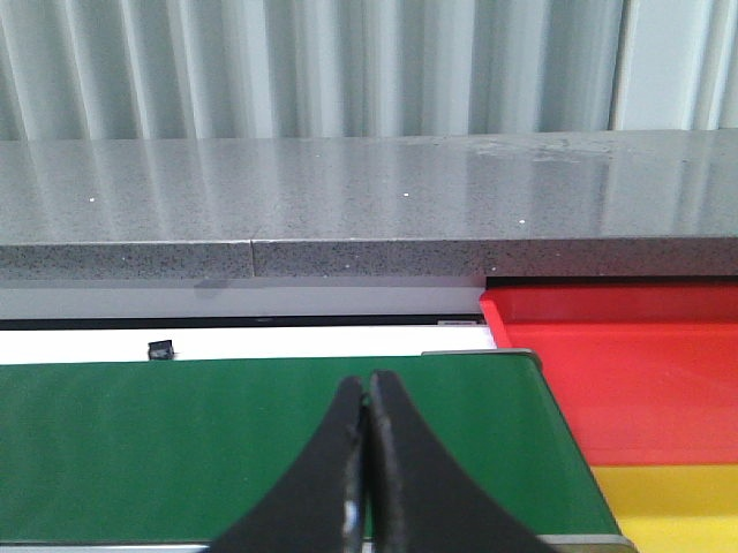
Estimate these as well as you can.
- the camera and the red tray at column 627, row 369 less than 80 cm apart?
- yes
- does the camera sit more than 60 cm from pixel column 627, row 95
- yes
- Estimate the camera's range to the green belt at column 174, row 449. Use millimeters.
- The depth is 300 mm.
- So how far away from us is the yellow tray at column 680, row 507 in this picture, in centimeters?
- I'd estimate 32.9 cm.
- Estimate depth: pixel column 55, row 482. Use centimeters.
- It's 28.0 cm away.
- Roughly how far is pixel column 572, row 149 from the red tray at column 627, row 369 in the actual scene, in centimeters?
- ~49.7 cm
